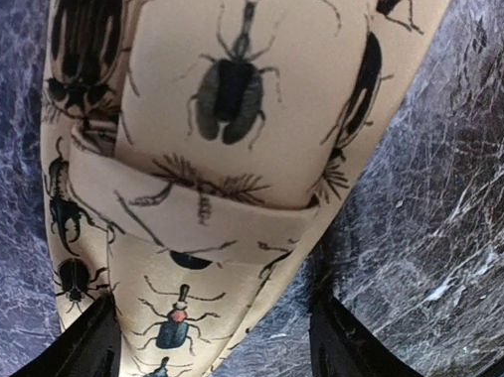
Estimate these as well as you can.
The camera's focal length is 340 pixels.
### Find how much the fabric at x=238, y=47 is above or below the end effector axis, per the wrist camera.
Up 7.9cm.

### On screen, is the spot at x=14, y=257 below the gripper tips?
No.

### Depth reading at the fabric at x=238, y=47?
4.9cm.

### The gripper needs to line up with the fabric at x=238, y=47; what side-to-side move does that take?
Right 0.3cm.

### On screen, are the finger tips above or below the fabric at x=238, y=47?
Below.

